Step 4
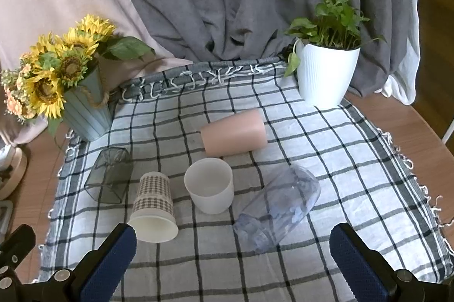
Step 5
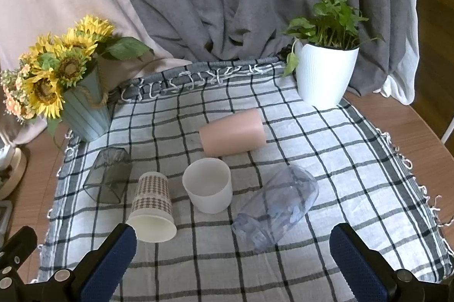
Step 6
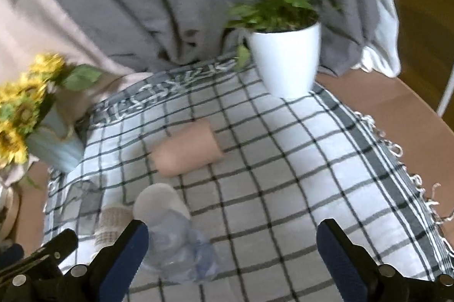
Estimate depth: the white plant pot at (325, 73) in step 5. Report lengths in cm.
In camera coordinates, the white plant pot at (325, 73) in step 5 has a depth of 43.8 cm.
